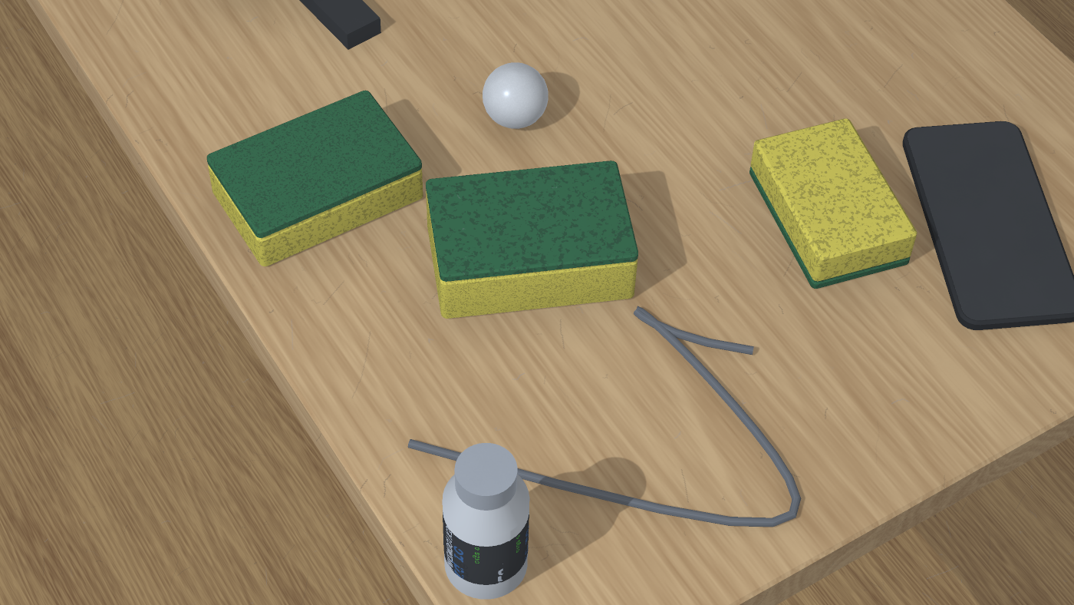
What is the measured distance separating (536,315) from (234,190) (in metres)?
0.187

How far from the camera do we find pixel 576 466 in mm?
1014

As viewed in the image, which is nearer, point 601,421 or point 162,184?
point 601,421

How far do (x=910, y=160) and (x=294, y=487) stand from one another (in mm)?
977

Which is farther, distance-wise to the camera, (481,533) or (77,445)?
(77,445)

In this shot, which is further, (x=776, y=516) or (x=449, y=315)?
(x=449, y=315)

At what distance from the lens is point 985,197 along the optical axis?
3.693 ft

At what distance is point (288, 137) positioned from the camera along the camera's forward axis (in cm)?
111.0

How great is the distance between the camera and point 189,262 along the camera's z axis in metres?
2.130

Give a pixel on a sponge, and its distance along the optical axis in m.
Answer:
(315,177), 1.092 m

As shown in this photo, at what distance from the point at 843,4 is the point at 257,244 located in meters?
0.422

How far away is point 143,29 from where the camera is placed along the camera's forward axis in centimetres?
120.8

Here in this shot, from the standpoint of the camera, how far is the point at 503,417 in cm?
103.3

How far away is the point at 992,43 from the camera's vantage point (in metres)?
1.216

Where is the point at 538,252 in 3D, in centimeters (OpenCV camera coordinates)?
(0.1, -2.8, 105.1)

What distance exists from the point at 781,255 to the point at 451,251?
0.647ft

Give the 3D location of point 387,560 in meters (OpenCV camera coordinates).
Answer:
(-0.149, 0.258, 1.904)

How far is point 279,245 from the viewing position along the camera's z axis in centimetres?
108.3
